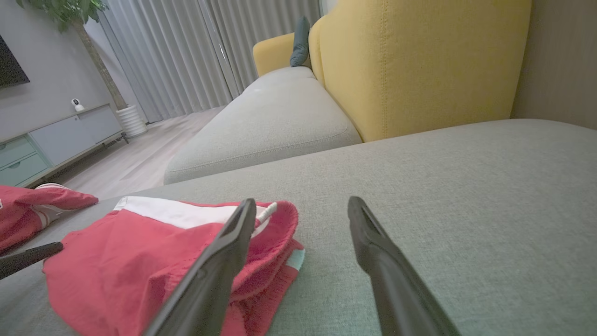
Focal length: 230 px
**Question:** Less than 40 cm between the lens and the spot at (503, 116)? Return a boolean.
**Answer:** False

**Question:** Less than 49 cm between the lens and the spot at (436, 207)? Return a boolean.
**Answer:** True

**Question:** Less than 500 cm between the lens and the spot at (117, 16)? Return a boolean.
**Answer:** True

